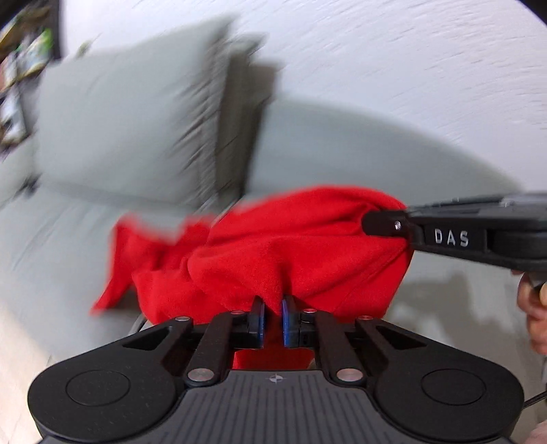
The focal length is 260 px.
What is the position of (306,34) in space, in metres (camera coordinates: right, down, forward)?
(0.086, -0.561, 0.528)

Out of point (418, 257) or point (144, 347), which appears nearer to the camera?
point (144, 347)

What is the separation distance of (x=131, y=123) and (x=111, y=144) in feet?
0.27

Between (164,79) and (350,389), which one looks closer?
(350,389)

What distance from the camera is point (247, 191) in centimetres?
73.5

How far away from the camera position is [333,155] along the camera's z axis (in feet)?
2.08

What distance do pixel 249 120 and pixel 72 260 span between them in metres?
0.58

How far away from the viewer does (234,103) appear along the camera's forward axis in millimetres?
582

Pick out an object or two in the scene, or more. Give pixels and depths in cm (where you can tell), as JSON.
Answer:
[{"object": "red fleece garment", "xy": [291, 246]}, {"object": "big grey back cushion", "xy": [130, 130], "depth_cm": 48.9}, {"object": "curved sofa armrest", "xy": [342, 147], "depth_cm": 61.8}, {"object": "white textured wall", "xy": [376, 51], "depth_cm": 50.6}, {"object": "grey sofa seat", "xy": [62, 239], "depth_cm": 48.3}]

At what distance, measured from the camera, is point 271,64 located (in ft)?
1.96

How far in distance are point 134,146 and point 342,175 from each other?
21.11 inches

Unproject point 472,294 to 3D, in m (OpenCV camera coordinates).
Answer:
(0.496, 0.143, 0.483)

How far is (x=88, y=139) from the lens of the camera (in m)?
0.51

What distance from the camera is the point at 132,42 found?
407mm

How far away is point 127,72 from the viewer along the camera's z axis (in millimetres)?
436

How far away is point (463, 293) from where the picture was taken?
48.6 cm

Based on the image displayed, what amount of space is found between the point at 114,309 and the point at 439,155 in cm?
82.6

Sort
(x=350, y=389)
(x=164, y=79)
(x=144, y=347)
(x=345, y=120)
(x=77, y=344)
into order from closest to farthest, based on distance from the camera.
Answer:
(x=350, y=389) < (x=144, y=347) < (x=77, y=344) < (x=164, y=79) < (x=345, y=120)
